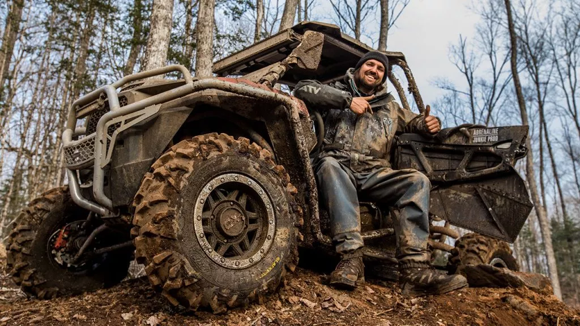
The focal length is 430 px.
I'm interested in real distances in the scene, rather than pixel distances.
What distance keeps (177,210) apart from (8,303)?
7.27 ft

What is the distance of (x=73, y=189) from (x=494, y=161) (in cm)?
371

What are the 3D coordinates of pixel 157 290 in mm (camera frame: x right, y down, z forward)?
(-722, 694, 2361)

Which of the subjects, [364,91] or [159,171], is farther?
[364,91]

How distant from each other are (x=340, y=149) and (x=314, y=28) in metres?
1.16

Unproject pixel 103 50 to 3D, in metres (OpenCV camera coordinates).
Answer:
(-6.81, -4.12, 15.86)

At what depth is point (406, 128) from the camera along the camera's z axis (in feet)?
14.5

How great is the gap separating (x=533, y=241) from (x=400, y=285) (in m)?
31.6

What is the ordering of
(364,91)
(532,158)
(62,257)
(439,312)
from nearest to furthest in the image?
(439,312)
(62,257)
(364,91)
(532,158)

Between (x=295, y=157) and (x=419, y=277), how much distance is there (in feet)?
4.22

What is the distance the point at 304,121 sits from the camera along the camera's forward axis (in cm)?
328

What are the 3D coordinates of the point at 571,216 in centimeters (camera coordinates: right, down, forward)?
(2269, 432, 3506)

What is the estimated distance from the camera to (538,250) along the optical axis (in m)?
33.8

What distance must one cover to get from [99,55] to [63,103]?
7.48ft

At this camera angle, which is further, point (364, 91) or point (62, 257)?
point (364, 91)

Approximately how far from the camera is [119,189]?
9.14ft

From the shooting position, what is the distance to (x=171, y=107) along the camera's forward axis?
268cm

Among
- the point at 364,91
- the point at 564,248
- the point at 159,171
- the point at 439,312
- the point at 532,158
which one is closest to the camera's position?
the point at 159,171

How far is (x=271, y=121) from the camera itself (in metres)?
3.12

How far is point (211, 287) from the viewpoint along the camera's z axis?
7.82 feet

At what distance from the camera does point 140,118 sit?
2684 millimetres

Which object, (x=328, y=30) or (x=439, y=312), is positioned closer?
(x=439, y=312)

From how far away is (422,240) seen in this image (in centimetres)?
338
